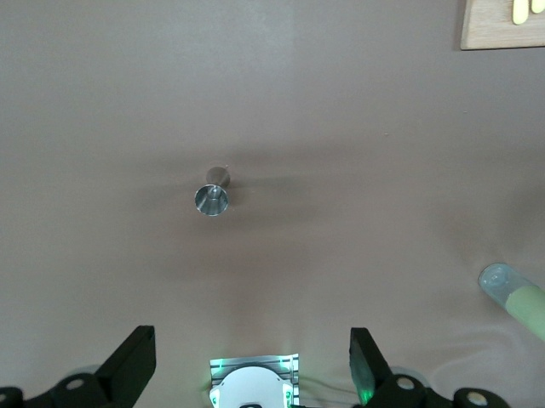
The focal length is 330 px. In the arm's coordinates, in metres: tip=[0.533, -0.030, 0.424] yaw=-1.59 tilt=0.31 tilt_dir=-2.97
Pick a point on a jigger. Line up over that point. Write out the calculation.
Jigger: at (211, 198)
Going straight down, the gripper lands at: (252, 148)
Gap right in the image ≈ -0.062 m
Gap up in the image ≈ -0.049 m
Image right, in the arm's axes = (cos(yaw), sin(yaw)) = (cos(-1.59), sin(-1.59)) = (-0.019, -1.000)
Image up, in the arm's axes = (-sin(yaw), cos(yaw)) = (1.000, -0.019)
Move = gap right · image right + gap up · image up = -0.062 · (-0.019, -1.000) + (-0.049) · (1.000, -0.019) = (-0.048, 0.063) m
Target = tip + move = (0.533, -0.030) + (-0.048, 0.063) = (0.485, 0.033) m
Length of the move = √((-0.048)² + 0.063²) = 0.079 m
Lined up already (within 0.02 m)? 0.079 ≥ 0.02, so no
